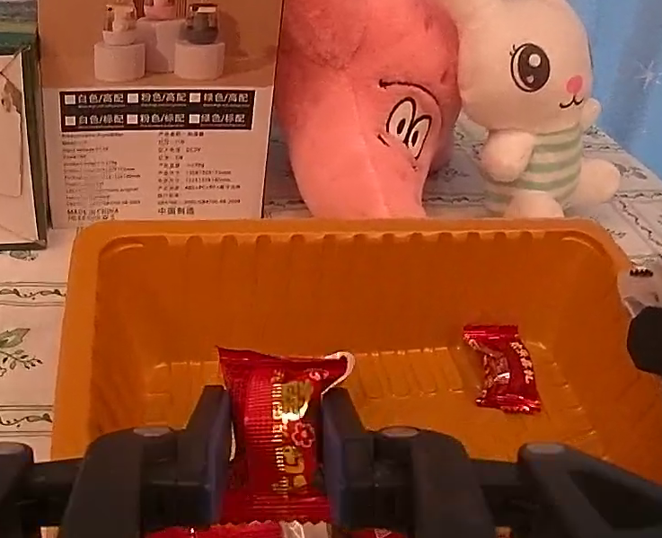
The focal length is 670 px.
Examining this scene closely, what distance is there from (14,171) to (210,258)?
0.13m

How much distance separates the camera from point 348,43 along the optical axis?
1.278ft

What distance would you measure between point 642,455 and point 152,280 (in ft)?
0.81

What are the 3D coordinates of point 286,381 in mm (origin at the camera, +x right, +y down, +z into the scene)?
(-10, 26, 156)

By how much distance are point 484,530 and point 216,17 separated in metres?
0.32

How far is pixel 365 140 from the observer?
39.6 cm

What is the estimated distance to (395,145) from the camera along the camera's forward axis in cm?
40.6

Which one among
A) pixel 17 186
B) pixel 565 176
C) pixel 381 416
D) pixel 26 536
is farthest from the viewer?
pixel 565 176

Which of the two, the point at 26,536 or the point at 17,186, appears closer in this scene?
the point at 26,536

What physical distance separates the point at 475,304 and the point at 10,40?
280 millimetres

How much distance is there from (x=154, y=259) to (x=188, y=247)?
0.052 ft

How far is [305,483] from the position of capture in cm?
13.9

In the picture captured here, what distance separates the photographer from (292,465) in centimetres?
14.2

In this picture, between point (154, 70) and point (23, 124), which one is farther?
point (154, 70)

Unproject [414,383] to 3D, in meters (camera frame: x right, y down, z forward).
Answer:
(0.042, 0.058, 0.334)

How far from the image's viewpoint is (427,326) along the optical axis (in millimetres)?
346

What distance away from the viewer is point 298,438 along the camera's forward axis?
14.5 centimetres

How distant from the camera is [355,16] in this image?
0.38 metres

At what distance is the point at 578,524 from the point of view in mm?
74

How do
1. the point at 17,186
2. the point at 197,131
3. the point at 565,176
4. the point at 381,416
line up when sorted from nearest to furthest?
the point at 381,416, the point at 17,186, the point at 197,131, the point at 565,176

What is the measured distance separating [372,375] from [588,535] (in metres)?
0.26

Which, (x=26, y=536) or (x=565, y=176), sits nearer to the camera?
(x=26, y=536)

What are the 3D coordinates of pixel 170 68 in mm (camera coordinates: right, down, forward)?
(-88, -111, 352)
